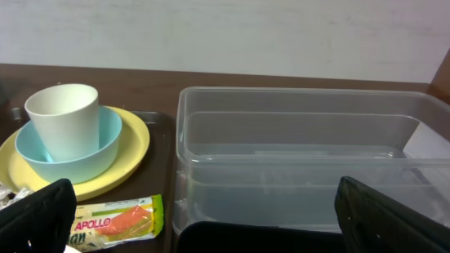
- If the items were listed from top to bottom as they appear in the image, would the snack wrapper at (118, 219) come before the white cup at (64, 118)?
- no
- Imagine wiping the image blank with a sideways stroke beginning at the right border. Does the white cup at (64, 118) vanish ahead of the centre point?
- no
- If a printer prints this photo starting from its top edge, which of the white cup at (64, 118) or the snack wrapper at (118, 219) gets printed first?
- the white cup
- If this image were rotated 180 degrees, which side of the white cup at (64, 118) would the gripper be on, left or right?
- left
